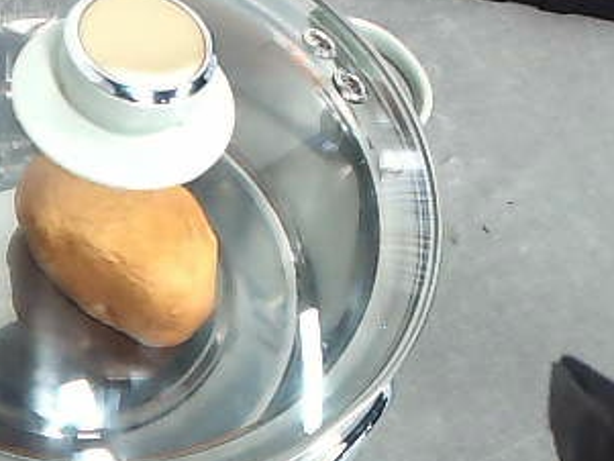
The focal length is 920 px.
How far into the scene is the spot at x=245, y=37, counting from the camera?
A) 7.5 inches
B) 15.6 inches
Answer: B
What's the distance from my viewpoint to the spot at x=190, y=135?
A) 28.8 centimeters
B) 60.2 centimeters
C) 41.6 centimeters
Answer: A
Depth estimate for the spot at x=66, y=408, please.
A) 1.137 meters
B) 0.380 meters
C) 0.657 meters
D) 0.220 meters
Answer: B
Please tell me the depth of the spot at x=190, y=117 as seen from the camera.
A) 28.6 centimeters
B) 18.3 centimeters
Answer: A
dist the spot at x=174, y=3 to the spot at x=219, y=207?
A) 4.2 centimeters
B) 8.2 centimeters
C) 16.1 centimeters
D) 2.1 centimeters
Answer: C
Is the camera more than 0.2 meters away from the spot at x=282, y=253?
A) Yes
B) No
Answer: A
